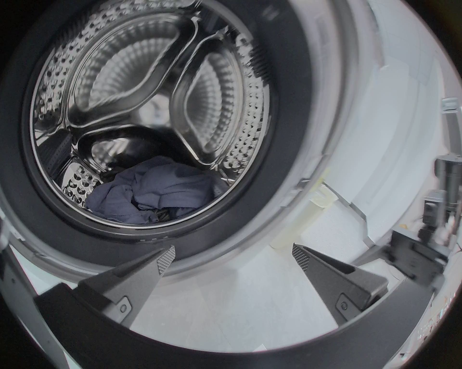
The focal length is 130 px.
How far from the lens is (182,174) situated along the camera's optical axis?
227mm

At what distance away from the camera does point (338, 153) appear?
0.151 m

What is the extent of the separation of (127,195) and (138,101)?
204mm

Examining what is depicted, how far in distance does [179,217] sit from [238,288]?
410 mm

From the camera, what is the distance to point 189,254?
16.6cm

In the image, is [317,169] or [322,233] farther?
[322,233]

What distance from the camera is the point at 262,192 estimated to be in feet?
0.547

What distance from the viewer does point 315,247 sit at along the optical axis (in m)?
0.689

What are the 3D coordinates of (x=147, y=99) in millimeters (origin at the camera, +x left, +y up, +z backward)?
(181, 185, -208)

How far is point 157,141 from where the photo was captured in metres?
0.285

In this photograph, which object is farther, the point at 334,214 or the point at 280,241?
the point at 334,214

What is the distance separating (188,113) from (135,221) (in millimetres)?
271

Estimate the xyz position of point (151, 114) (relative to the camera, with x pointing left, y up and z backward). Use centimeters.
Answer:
(18.3, 16.1, -23.5)

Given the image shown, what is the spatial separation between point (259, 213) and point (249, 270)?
1.502ft

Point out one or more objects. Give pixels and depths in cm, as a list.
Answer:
- clothes [153,192]: 20.4 cm

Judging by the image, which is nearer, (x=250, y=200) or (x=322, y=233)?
(x=250, y=200)

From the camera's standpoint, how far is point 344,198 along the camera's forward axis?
165.0 centimetres

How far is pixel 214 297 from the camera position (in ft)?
1.134
